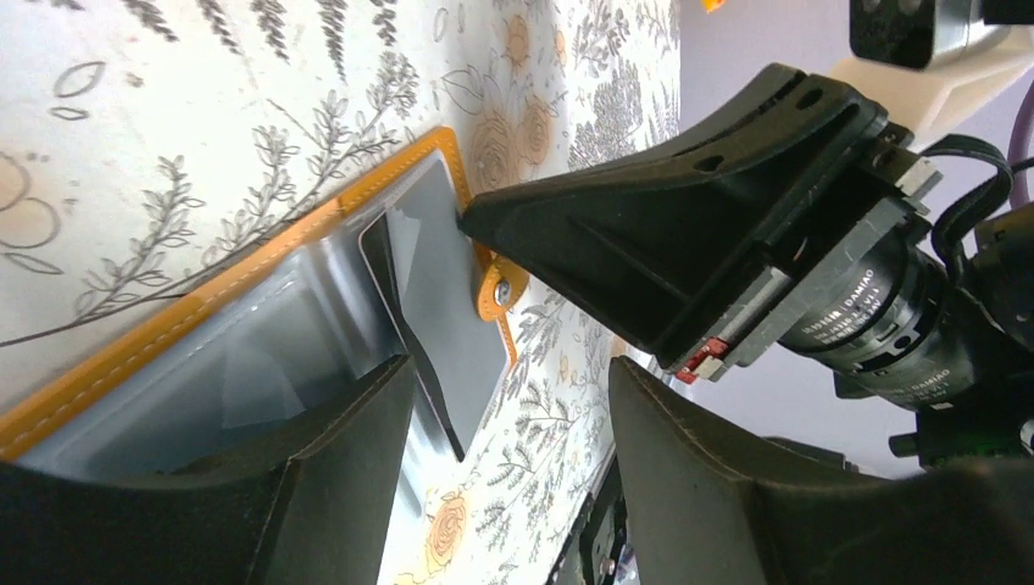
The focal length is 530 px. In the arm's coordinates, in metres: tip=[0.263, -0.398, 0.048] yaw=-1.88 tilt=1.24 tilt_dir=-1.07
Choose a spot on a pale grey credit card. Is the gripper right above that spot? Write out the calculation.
Pale grey credit card: at (445, 293)
Going straight down, the gripper lands at: (424, 353)
Offset right in the picture: about 0.013 m
Offset up in the picture: about 0.017 m
Picture right, in the arm's axes = (cos(yaw), sin(yaw)) = (cos(-1.88), sin(-1.88)) = (-0.304, -0.953)
Picture up, in the arm's axes = (-sin(yaw), cos(yaw)) = (0.953, -0.304)
Move = offset right * picture right + offset up * picture up = 0.013 * (-0.304, -0.953) + 0.017 * (0.953, -0.304) = (0.012, -0.018) m
Goal = tip + move = (0.263, -0.398) + (0.012, -0.018) = (0.275, -0.416) m
Distance to move = sqrt(0.012^2 + (-0.018)^2) = 0.022 m
Lined up (within 0.02 m)? 0.022 >= 0.02, so no
